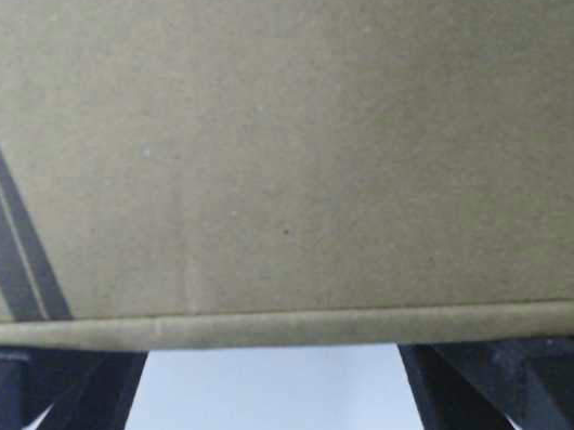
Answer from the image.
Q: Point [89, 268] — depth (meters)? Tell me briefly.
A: Point [89, 268] lies at roughly 0.086 m from the camera.
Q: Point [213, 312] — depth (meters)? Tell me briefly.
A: Point [213, 312] lies at roughly 0.089 m from the camera.
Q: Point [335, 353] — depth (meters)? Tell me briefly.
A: Point [335, 353] lies at roughly 0.267 m from the camera.
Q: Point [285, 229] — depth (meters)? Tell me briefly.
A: Point [285, 229] lies at roughly 0.084 m from the camera.
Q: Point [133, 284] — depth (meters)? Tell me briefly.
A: Point [133, 284] lies at roughly 0.087 m from the camera.
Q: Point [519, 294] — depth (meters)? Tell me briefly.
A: Point [519, 294] lies at roughly 0.088 m from the camera.
